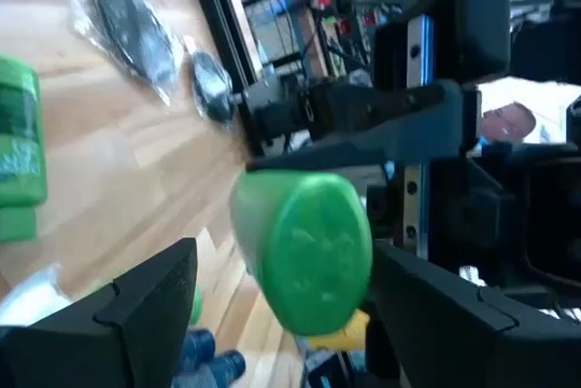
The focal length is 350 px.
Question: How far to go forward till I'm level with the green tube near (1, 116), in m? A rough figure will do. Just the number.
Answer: 0.09

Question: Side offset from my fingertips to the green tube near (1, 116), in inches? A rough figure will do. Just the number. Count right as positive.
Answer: -5

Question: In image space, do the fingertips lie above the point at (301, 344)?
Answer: yes

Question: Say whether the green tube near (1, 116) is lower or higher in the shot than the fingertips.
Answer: higher

